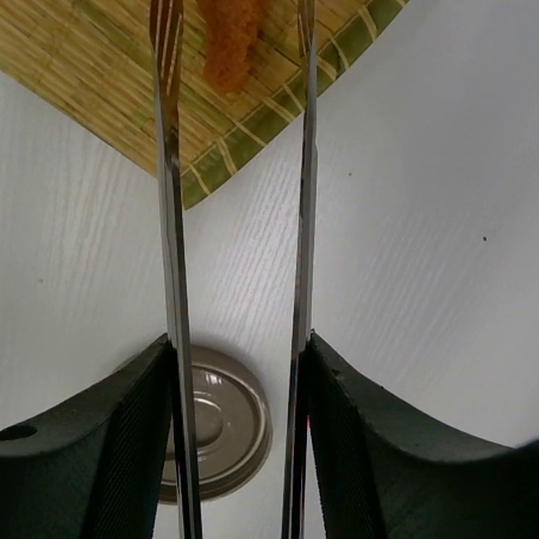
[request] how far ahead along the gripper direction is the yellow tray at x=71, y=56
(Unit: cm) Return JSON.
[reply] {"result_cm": 12.3}
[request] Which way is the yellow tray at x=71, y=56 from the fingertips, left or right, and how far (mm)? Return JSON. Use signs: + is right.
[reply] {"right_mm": -74}
